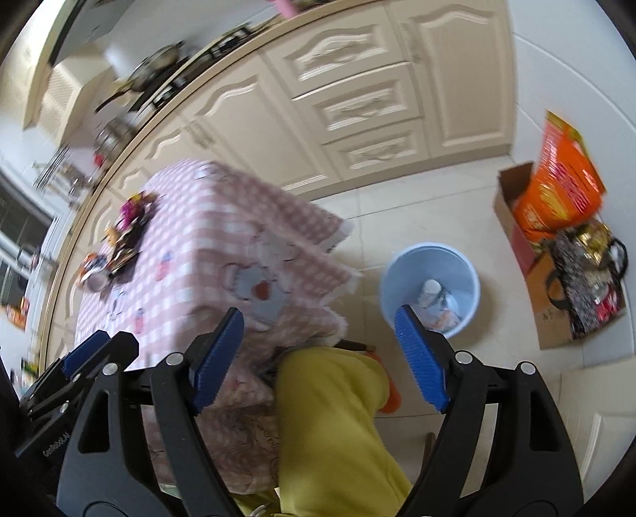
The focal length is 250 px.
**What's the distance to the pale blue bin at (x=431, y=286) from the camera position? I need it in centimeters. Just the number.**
68.9

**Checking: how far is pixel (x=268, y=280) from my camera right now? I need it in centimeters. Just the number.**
24.7

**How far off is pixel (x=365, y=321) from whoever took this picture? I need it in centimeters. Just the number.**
81.1

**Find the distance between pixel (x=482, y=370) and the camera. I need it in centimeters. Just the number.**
6.2

